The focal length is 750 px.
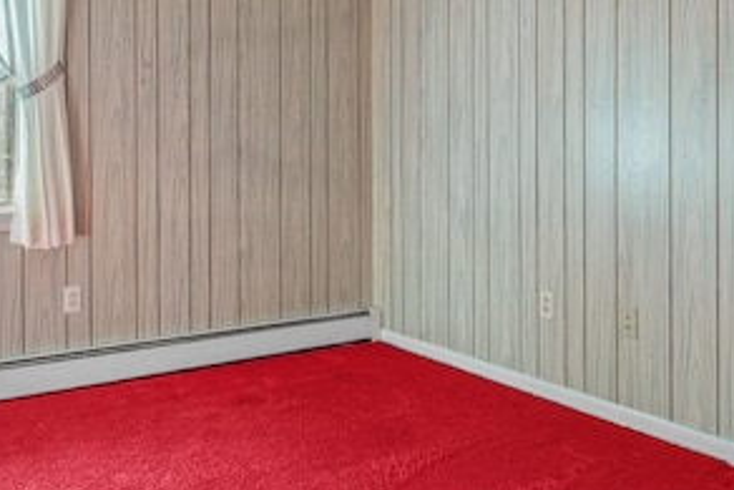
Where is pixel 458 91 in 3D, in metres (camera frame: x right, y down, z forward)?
(0.45, -0.76, 3.57)

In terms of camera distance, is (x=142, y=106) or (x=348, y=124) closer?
(x=142, y=106)

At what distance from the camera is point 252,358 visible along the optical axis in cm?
381

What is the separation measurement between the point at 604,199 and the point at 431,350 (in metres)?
1.31

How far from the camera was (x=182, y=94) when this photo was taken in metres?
3.54

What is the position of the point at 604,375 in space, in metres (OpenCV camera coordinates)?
(0.93, 0.50, 2.96)

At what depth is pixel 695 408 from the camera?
2649 millimetres

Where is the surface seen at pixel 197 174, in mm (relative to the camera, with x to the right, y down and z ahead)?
(-828, -355, 3635)

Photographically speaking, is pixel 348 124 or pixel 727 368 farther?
pixel 348 124

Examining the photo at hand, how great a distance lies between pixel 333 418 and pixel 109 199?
56.5 inches

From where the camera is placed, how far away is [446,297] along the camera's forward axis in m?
3.76

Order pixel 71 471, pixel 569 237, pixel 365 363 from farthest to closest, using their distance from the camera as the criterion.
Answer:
pixel 365 363 → pixel 569 237 → pixel 71 471

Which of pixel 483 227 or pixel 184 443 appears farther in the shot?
pixel 483 227

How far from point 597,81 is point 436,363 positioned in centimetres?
160

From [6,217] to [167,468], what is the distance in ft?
4.56

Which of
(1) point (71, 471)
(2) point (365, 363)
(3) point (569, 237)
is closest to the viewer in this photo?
(1) point (71, 471)

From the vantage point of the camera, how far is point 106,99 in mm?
3351

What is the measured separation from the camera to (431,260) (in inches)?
151

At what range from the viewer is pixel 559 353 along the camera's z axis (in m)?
3.15

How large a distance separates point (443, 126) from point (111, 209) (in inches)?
64.2

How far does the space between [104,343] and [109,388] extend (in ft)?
0.72

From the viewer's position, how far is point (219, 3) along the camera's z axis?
359 centimetres

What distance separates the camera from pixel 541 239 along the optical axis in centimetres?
320
